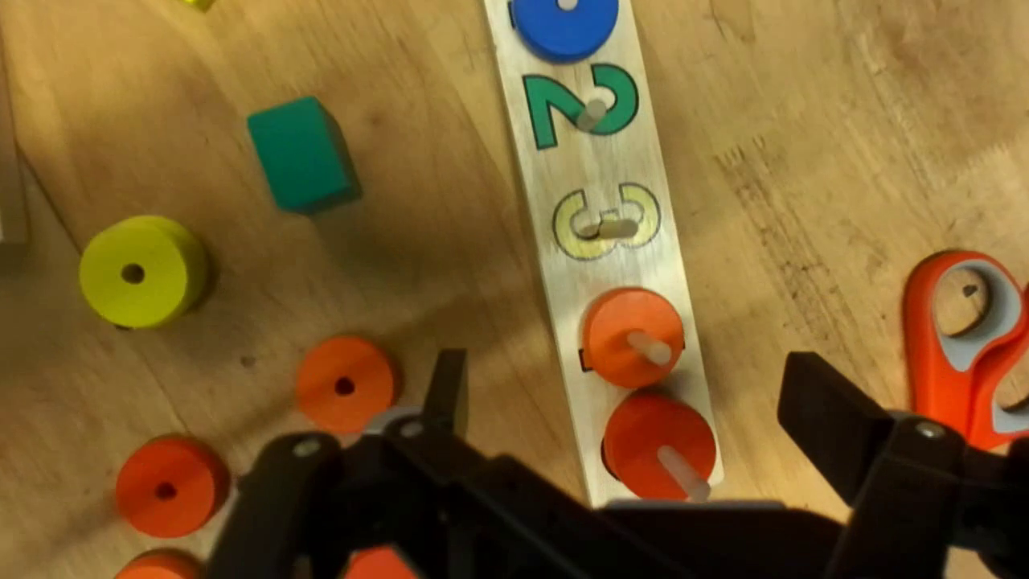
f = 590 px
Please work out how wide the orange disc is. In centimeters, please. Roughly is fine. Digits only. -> 4
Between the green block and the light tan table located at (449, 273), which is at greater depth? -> light tan table
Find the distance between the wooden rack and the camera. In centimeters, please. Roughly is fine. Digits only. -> 22
